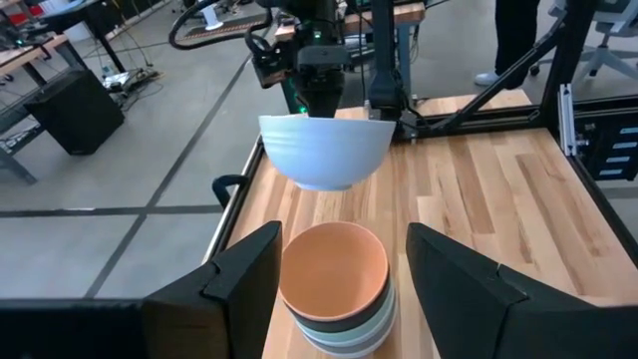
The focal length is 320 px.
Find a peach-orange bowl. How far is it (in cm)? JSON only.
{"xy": [333, 278], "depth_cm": 43.6}
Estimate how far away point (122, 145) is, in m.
3.012
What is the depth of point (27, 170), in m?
2.854
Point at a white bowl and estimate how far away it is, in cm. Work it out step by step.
Position in the image: (326, 153)
Edge pixels: (267, 151), (384, 157)
Size in the image = √((384 − 267)² + (157 − 151)²) = 117 px
Real size ≈ 11.5 cm
Depth = focal length × real size ÷ size in the image = 320 × 11.5 ÷ 117 = 31.5 cm
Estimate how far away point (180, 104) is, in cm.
340.3
